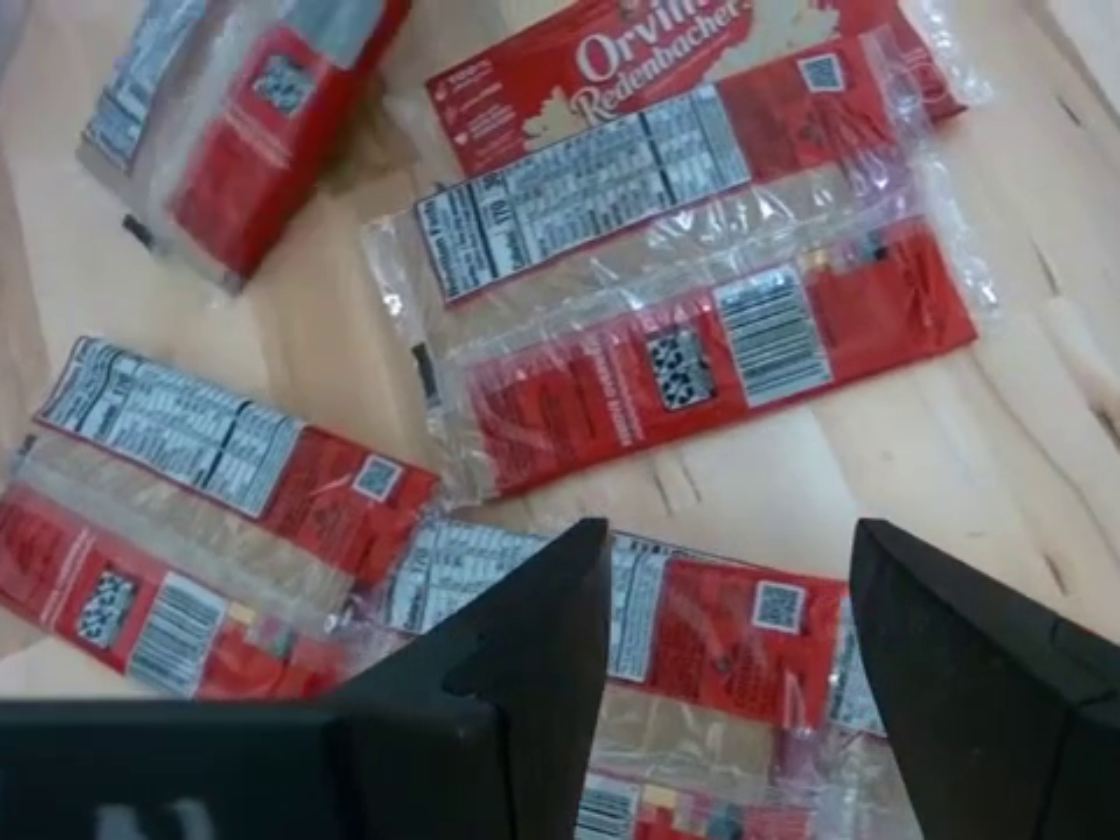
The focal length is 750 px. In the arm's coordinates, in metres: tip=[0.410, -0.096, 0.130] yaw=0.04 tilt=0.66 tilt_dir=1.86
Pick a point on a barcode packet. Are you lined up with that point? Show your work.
Barcode packet: at (190, 533)
Going straight down, the gripper lands at: (767, 593)
Gap right in the image ≈ -0.191 m
Gap up in the image ≈ 0.021 m
Image right, in the arm's axes = (cos(yaw), sin(yaw)) = (cos(0.04), sin(0.04)) = (0.999, 0.040)
Image up, in the arm's axes = (-sin(yaw), cos(yaw)) = (-0.040, 0.999)
Move = gap right × image right + gap up × image up = -0.191 × (0.999, 0.040) + 0.021 × (-0.040, 0.999) = (-0.192, 0.013) m
Target = tip + move = (0.410, -0.096) + (-0.192, 0.013) = (0.218, -0.083) m
Distance to move = √((-0.192)² + 0.013²) = 0.192 m
Lined up (within 0.02 m)? 0.192 ≥ 0.02, so no
